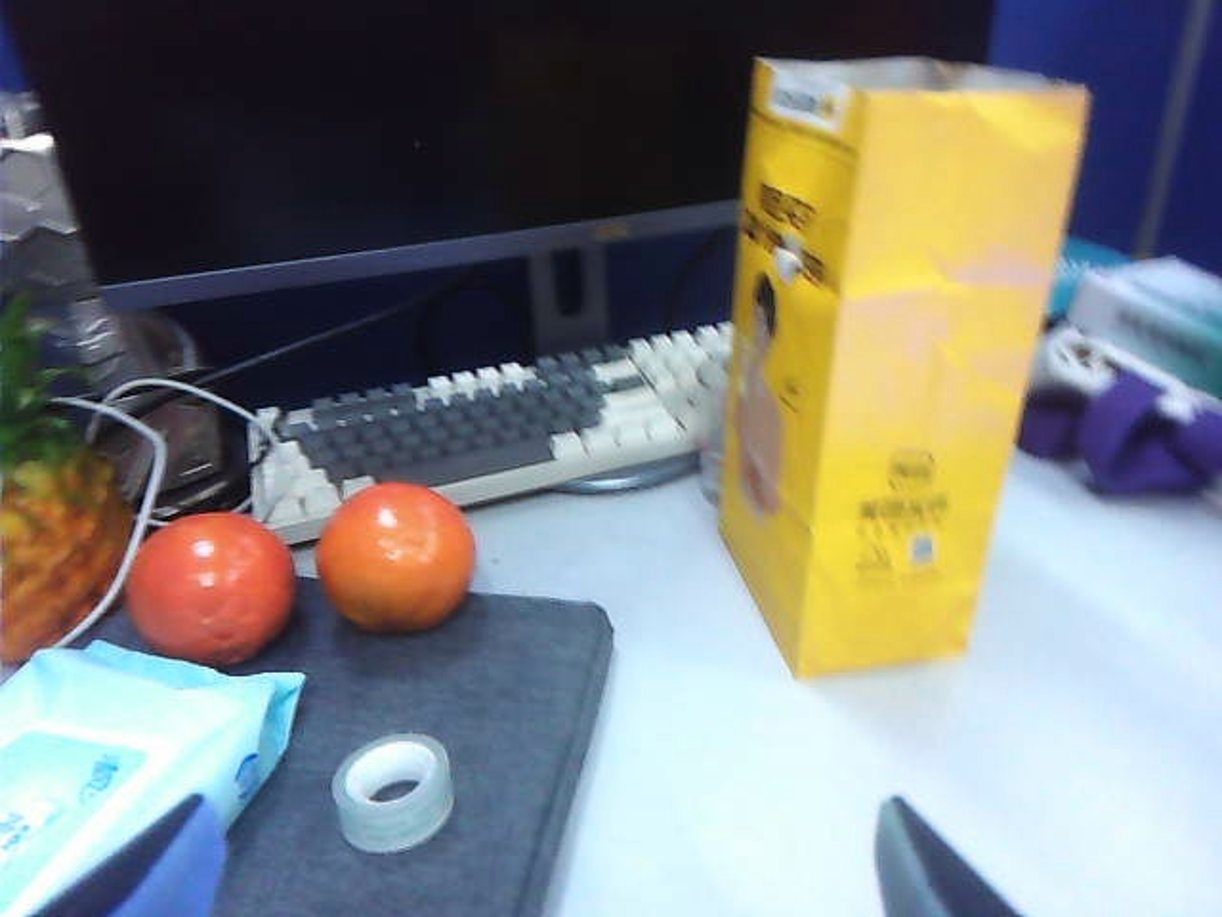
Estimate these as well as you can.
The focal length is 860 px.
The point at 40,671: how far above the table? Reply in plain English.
Relative to the table, the height of the point at 40,671 is 67 mm.

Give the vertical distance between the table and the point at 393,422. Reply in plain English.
Relative to the table, the height of the point at 393,422 is 47 mm.

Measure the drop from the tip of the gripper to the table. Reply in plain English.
The tool tip's height over the table is 241 mm.

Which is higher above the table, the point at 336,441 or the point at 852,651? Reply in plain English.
The one that's higher is the point at 336,441.

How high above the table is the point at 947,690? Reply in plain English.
The point at 947,690 is 0 mm above the table.

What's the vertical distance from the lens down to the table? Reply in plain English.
The camera is 319 mm above the table.

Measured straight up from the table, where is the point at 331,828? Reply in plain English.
Relative to the table, the height of the point at 331,828 is 27 mm.

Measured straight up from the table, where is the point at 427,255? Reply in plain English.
Measured up from the table, the point at 427,255 is at 174 mm.

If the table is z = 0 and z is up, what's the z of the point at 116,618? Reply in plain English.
The point at 116,618 is 35 mm above the table.

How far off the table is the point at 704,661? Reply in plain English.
Measured up from the table, the point at 704,661 is at 0 mm.

